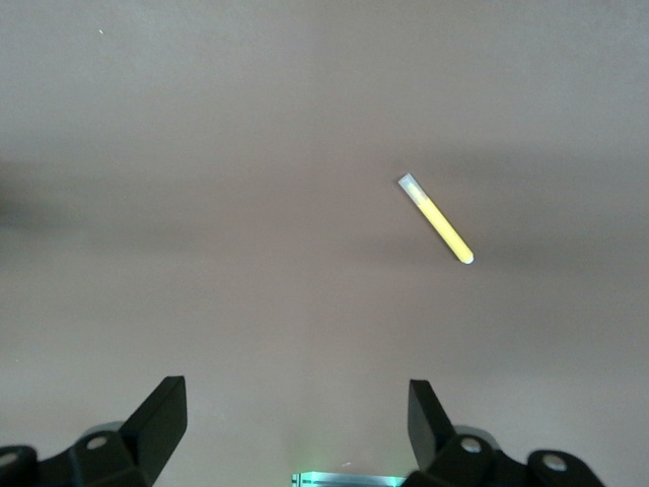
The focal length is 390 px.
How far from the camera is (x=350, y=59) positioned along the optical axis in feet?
1.29

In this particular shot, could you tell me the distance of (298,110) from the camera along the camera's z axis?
1.356 ft

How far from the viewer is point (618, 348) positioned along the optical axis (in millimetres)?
516

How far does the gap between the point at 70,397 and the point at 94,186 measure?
344mm

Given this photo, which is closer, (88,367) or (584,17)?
(584,17)

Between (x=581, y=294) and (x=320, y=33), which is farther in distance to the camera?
(x=581, y=294)

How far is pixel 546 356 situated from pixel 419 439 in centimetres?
48.2

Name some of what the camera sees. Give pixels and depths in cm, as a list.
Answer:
- yellow pen (436,218): 44.4 cm

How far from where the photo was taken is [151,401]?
0.420 feet

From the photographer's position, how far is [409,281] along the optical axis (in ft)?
1.60

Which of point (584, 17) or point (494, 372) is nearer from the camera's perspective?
point (584, 17)

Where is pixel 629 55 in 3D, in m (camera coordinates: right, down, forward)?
(0.297, -0.186, 0.382)

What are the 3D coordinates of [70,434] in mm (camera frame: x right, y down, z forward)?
(-405, 300, 614)

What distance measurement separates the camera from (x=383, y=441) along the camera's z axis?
0.60 meters

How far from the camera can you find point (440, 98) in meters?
0.40

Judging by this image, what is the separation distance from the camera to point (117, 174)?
0.45 metres

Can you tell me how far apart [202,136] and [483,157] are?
30.7cm

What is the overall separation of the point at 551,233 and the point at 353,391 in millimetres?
333
